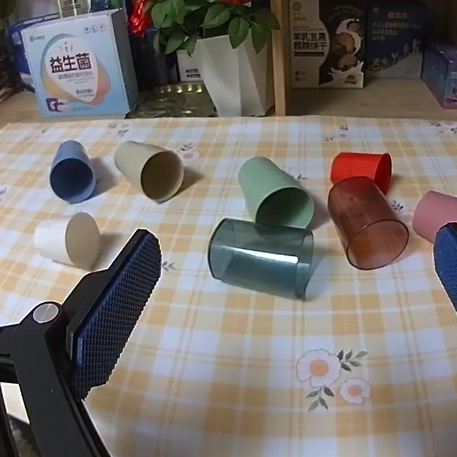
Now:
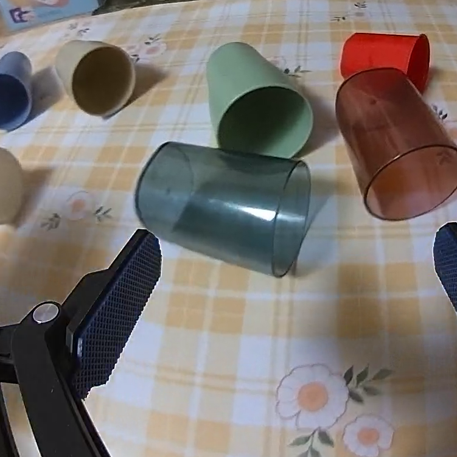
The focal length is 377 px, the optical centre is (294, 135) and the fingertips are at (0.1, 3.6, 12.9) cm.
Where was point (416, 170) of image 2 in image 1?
[380, 241]
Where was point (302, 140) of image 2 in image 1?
[307, 223]
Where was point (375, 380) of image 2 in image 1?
[357, 357]
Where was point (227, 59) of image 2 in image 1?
[255, 169]
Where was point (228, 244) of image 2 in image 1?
[261, 281]
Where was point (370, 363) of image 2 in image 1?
[353, 348]
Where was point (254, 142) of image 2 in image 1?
[274, 224]
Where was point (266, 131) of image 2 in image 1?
[282, 217]
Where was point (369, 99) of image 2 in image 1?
[349, 197]
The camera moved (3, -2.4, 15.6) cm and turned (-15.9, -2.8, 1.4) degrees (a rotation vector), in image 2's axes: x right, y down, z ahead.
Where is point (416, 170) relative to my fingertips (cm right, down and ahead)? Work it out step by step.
Same point in image 1: (380, 241)
Lens distortion: too large to triangulate
Depth by eye ≈ 23.1 cm
Right of the camera ≈ 7.8 cm
Down from the camera ≈ 2.2 cm
From the fingertips = (right, down, depth) − fingertips = (7.8, 2.2, 23.1) − (0.1, 3.6, 12.9) = (7.7, -1.4, 10.2) cm
Would closing now pinch that exact spot? no
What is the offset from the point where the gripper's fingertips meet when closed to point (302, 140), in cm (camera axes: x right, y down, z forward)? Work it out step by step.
Same point in image 1: (307, 223)
Lens distortion: too large to triangulate
Depth by eye ≈ 28.1 cm
Right of the camera = (x − centre x) × depth / focal length = (302 − 294) × 28.1 / 377 = 0.6 cm
Down from the camera = (y − centre y) × depth / focal length = (140 − 135) × 28.1 / 377 = 0.4 cm
From the fingertips = (right, down, depth) − fingertips = (0.6, 0.4, 28.1) − (0.1, 3.6, 12.9) = (0.5, -3.2, 15.2) cm
Would closing now pinch that exact spot? no
